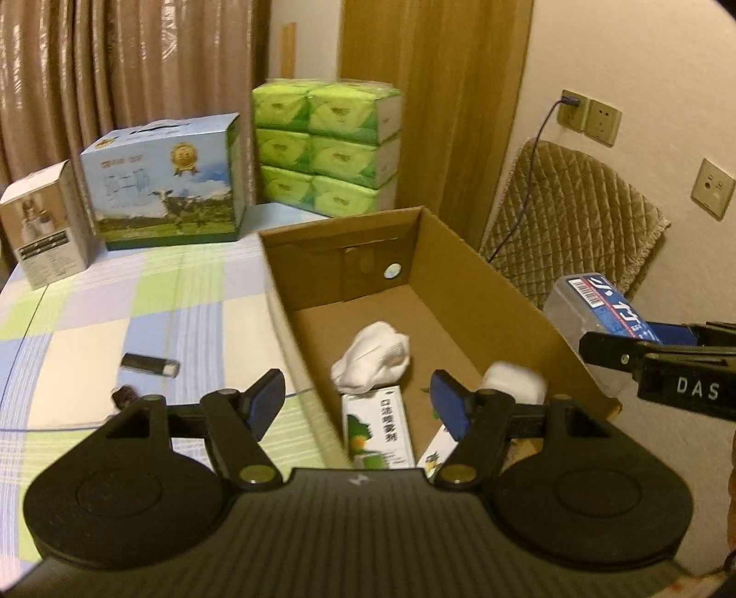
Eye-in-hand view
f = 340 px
the dark scrap at (124, 394) depth (m):
0.288
distance camera to the checked tablecloth at (138, 313) (m):
0.420
more remote of the green-and-white medicine carton at (377, 428) and the cardboard box at (483, 295):
cardboard box
nearer the camera, the milk carton at (166, 184) or the white balled sock at (375, 357):
white balled sock
the small black-and-white stick at (150, 365) depth value (m):
0.350
camera-to-spot at (577, 411) distance (m):
0.078
